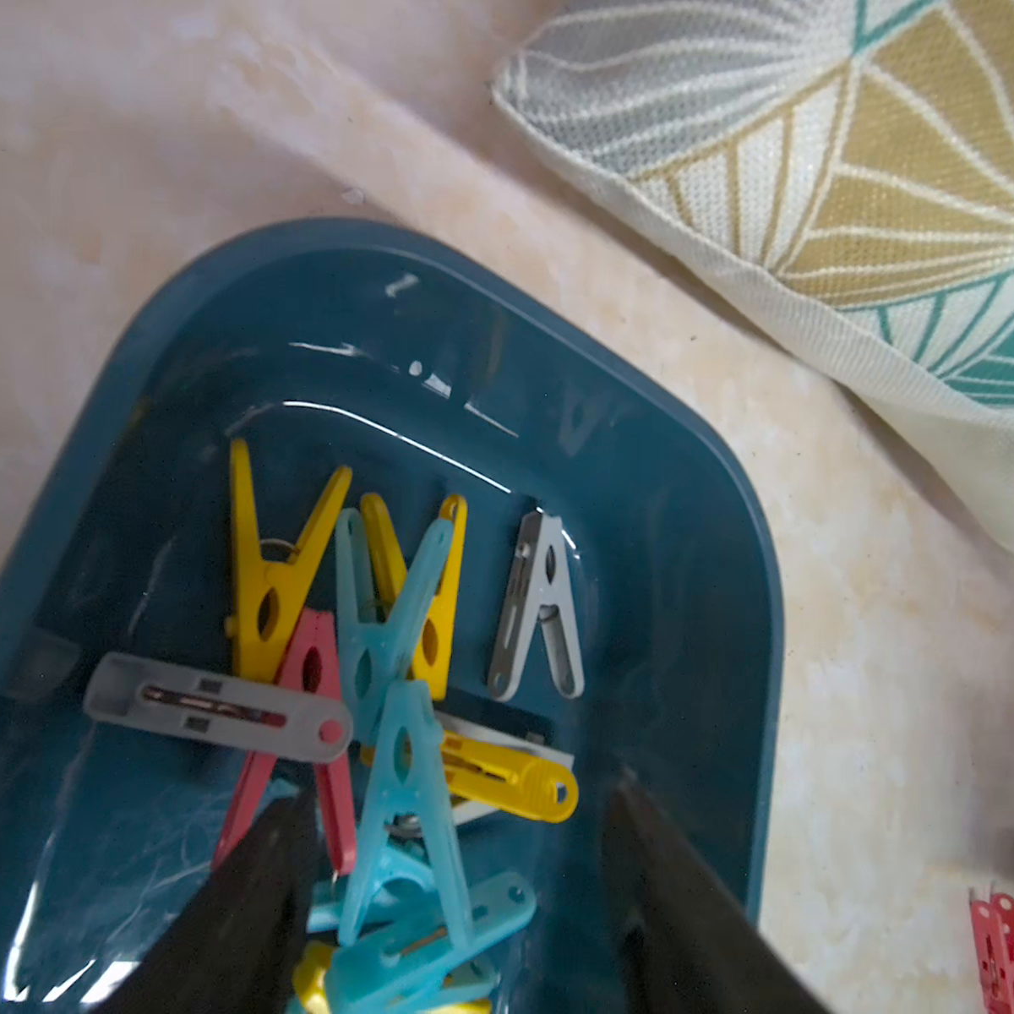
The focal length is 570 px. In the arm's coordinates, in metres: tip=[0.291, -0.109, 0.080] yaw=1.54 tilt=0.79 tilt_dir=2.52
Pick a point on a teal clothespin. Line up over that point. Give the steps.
Teal clothespin: pixel (411, 765)
Going straight down, the gripper lands at: (360, 759)
Error right in the picture ≈ 0.011 m
Error up in the picture ≈ -0.001 m
Picture right, in the arm's axes = (cos(yaw), sin(yaw)) = (cos(1.54), sin(1.54)) = (0.031, 1.000)
Picture up, in the arm's axes = (-sin(yaw), cos(yaw)) = (-1.000, 0.031)
Move = error right * picture right + error up * picture up = 0.011 * (0.031, 1.000) + (-0.001) * (-1.000, 0.031) = (0.001, 0.011) m
Goal = tip + move = (0.291, -0.109) + (0.001, 0.011) = (0.292, -0.098) m
Length of the move = sqrt(0.001^2 + 0.011^2) = 0.011 m
Already lined up (within 0.02 m)? 0.011 < 0.02, so yes
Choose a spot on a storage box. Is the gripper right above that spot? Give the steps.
Storage box: pixel (304, 262)
Going straight down, the gripper lands at: (360, 759)
Error right in the picture ≈ -0.028 m
Error up in the picture ≈ 0.089 m
Picture right, in the arm's axes = (cos(yaw), sin(yaw)) = (cos(1.54), sin(1.54)) = (0.031, 1.000)
Picture up, in the arm's axes = (-sin(yaw), cos(yaw)) = (-1.000, 0.031)
Move = error right * picture right + error up * picture up = -0.028 * (0.031, 1.000) + 0.089 * (-1.000, 0.031) = (-0.090, -0.025) m
Goal = tip + move = (0.291, -0.109) + (-0.090, -0.025) = (0.201, -0.134) m
Length of the move = sqrt((-0.090)^2 + (-0.025)^2) = 0.093 m
Lined up (within 0.02 m)? 0.093 >= 0.02, so no
